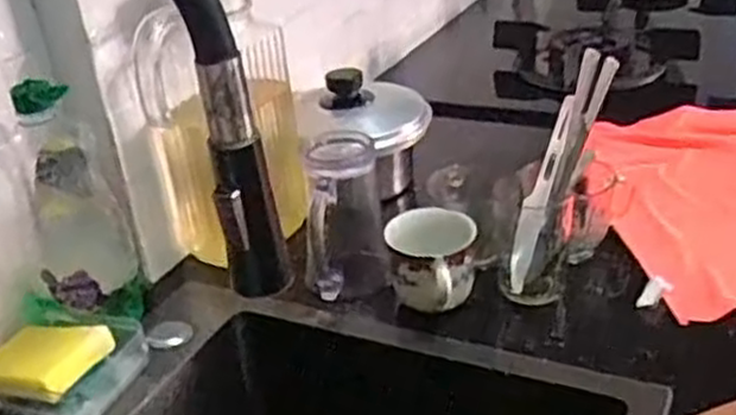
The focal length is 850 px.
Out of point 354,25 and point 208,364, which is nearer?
point 208,364

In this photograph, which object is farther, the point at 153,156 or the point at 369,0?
the point at 369,0

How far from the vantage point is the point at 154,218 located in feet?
2.611

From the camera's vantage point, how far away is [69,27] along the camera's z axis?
683mm

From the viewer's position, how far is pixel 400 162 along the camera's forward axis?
0.887 meters

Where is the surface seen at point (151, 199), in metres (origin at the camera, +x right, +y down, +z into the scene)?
(-0.200, -0.008, 0.783)

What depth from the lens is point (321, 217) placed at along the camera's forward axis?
697 millimetres

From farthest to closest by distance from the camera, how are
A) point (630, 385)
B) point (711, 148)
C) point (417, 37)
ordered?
1. point (417, 37)
2. point (711, 148)
3. point (630, 385)

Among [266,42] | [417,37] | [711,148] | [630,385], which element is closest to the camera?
[630,385]

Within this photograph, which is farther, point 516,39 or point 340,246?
point 516,39

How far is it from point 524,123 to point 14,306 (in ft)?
2.083

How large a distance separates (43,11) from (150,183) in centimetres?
17.9

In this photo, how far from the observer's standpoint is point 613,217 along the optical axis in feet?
2.538

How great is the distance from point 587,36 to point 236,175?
814 mm

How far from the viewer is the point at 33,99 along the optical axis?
62.7 centimetres

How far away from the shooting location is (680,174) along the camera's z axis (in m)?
0.870

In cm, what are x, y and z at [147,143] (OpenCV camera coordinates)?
(-19.6, -5.7, 75.4)

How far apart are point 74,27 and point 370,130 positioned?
307 millimetres

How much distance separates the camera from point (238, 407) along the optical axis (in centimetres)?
73.9

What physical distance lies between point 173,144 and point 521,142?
45.3cm

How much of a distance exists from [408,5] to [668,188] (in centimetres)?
56.5

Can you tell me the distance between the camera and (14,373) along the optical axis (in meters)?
0.640

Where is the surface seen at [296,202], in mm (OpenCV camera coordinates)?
(-69, -5, 815)
